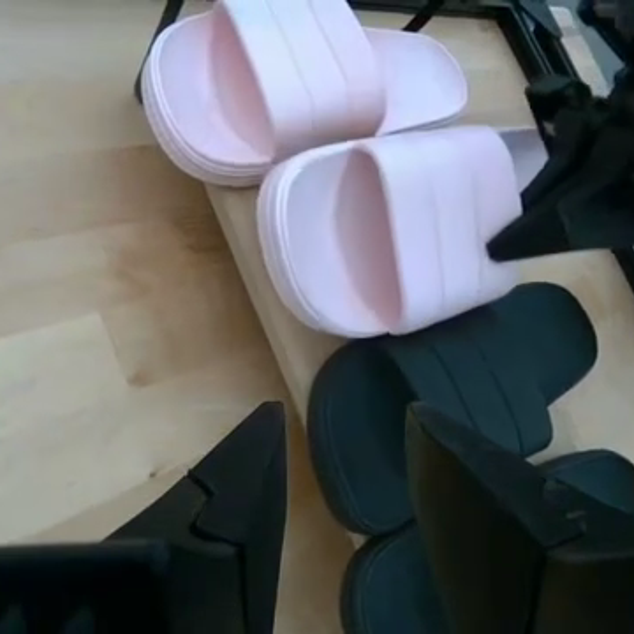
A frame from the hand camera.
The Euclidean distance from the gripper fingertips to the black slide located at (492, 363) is 20.9 cm.
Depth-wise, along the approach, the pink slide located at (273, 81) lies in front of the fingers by 21.3 cm.
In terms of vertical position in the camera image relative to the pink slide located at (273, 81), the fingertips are further down.
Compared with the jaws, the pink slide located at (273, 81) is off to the left.
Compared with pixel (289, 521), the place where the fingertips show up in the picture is higher.
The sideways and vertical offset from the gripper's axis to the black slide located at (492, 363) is 9.2 cm to the right and 6.6 cm down.
